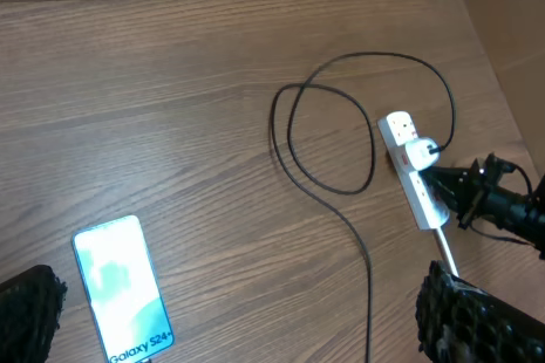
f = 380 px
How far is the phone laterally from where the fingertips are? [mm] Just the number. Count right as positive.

-130

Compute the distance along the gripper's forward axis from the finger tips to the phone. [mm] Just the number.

235

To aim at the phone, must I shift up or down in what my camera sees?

down

